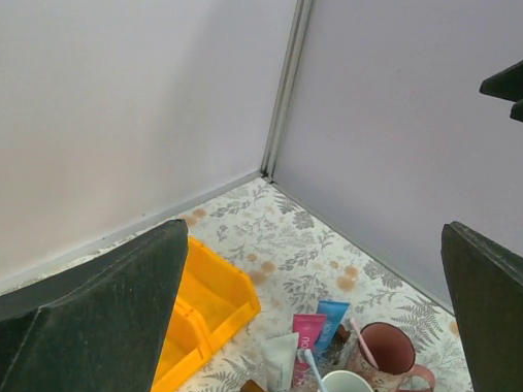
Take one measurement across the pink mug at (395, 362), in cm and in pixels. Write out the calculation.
True size ≈ 8.6 cm
Edges: (371, 385), (413, 347)
Size in the image = √((413 - 371)² + (385 - 347)²) = 57 px
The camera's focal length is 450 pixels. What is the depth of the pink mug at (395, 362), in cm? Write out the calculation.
Distance from the camera = focal length × true size / size in the image = 450 × 8.6 / 57 = 67.9 cm
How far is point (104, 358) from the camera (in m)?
0.093
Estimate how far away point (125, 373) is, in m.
0.102
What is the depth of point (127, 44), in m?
0.690
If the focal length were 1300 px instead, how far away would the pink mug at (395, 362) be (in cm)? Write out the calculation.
Distance from the camera = focal length × true size / size in the image = 1300 × 8.6 / 57 = 196.1 cm
